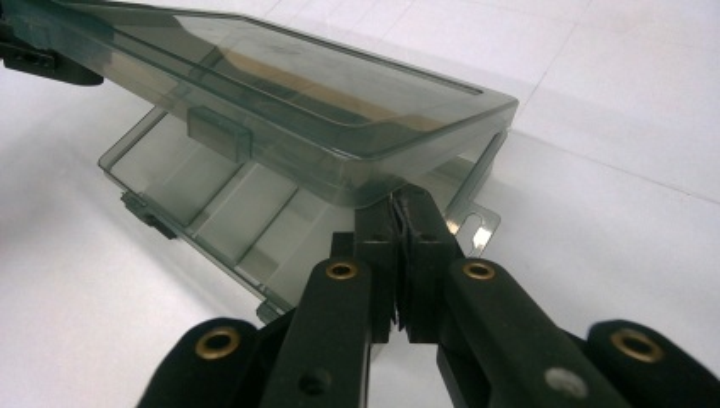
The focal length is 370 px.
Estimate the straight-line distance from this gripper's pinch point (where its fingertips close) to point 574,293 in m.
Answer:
0.114

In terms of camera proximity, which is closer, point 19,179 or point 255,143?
point 255,143

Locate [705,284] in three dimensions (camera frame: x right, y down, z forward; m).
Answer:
(0.152, 0.036, 0.162)

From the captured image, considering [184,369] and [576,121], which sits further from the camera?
[576,121]

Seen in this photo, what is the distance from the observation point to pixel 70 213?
0.259m

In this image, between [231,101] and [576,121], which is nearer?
[231,101]

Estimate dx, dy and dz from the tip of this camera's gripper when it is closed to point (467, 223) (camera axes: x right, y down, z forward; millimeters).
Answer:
(39, 2, 49)

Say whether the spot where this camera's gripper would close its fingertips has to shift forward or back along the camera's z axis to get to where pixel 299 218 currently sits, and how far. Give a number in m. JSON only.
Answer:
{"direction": "forward", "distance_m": 0.105}

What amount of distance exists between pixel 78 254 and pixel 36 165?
10.9 centimetres

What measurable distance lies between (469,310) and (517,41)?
9.74 inches

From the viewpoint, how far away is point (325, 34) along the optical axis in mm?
298

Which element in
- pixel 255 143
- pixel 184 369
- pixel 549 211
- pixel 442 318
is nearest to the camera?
pixel 184 369

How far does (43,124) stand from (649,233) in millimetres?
442

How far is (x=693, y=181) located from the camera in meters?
0.184

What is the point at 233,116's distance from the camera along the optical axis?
0.101 m

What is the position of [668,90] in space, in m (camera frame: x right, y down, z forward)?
(0.178, -0.065, 0.211)

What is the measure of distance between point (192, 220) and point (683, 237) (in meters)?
0.263

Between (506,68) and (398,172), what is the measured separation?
0.185 m

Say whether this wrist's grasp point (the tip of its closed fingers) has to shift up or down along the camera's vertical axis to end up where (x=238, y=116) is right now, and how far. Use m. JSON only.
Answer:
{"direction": "up", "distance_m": 0.030}

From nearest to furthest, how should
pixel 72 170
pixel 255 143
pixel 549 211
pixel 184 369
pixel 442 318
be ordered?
pixel 184 369 < pixel 442 318 < pixel 255 143 < pixel 549 211 < pixel 72 170

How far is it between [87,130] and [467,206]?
310 millimetres

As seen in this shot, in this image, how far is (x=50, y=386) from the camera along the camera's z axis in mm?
200

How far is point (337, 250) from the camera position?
3.48 inches

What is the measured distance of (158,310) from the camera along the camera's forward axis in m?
0.209

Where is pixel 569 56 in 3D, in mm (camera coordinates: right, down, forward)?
(136, -95, 237)

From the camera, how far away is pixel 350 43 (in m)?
0.287

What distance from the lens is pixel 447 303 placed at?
7.4 cm
